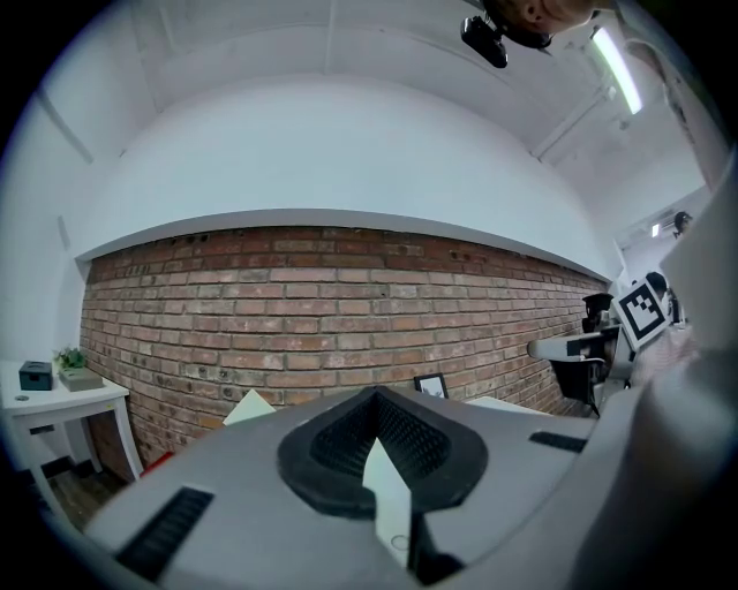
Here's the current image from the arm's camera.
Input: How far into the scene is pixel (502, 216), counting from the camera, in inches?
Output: 26.5 in.
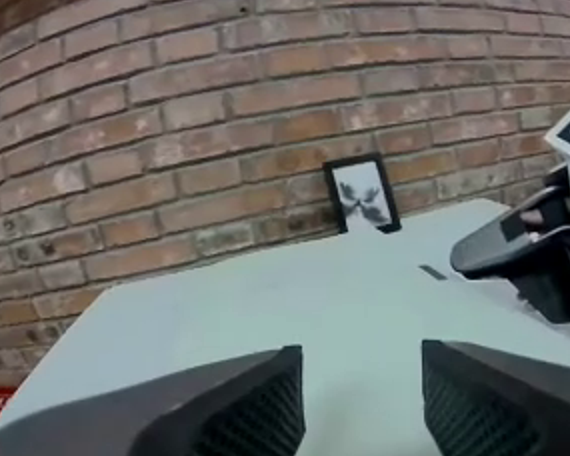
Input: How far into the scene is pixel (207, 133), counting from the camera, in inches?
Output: 20.4 in.
